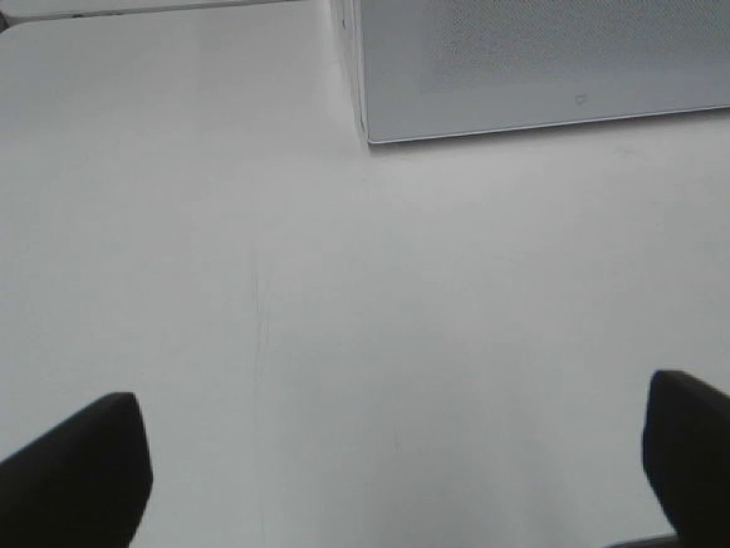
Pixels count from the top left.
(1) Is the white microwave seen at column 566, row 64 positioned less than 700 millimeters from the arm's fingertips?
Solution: Yes.
